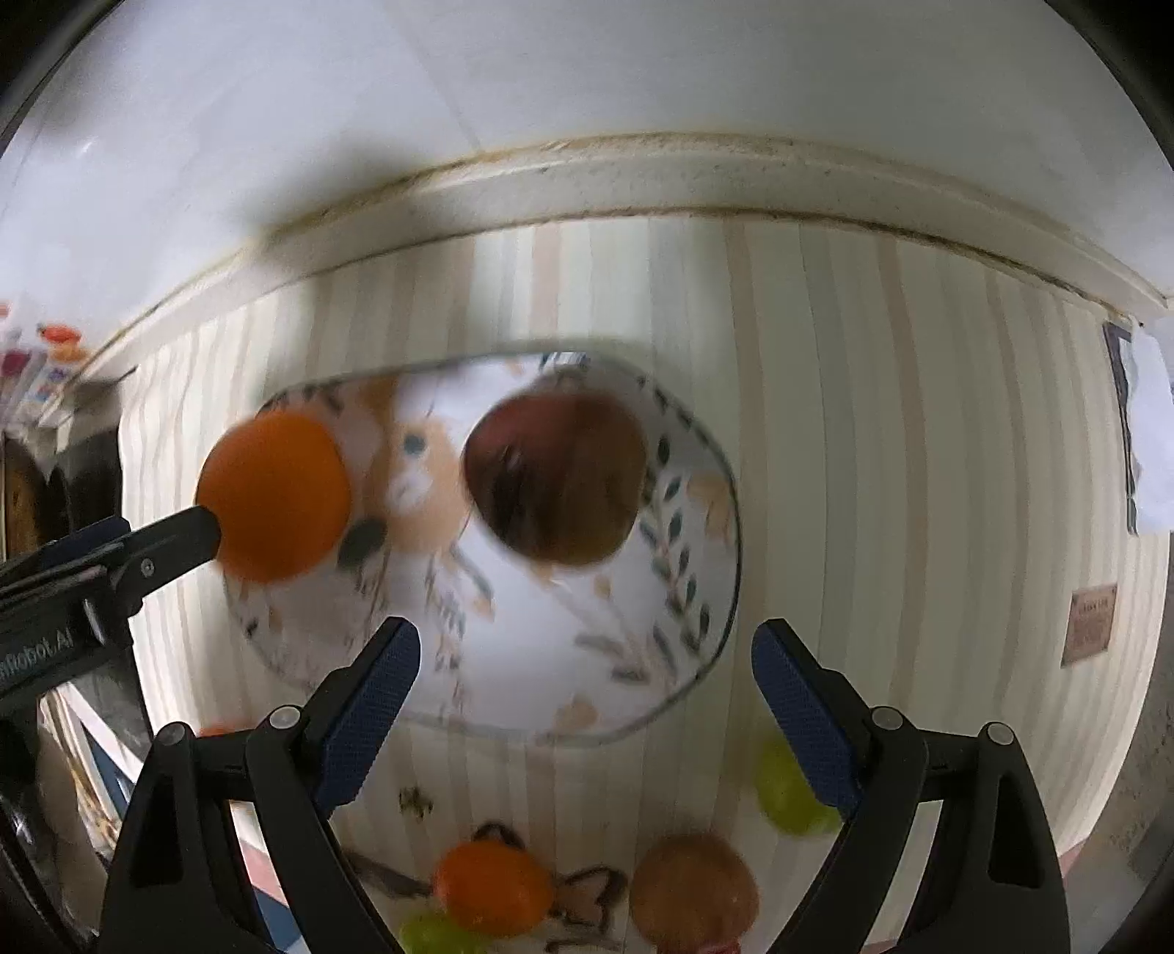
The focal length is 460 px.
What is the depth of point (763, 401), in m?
0.185
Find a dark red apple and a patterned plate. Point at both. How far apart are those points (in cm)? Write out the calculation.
Dark red apple: pixel (558, 485), depth ~ 13.0 cm
Patterned plate: pixel (661, 661), depth ~ 17.3 cm
Gap in the image plane ~ 7.9 cm
Depth gap = 17.3 - 13.0 = 4.3 cm
Total distance = sqrt(gap in the image plane**2 + depth gap**2) = sqrt(7.9**2 + 4.3**2) = 9.0 cm
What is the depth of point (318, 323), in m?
0.227
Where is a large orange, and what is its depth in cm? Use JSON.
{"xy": [276, 496], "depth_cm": 15.1}
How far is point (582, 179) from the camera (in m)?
0.173
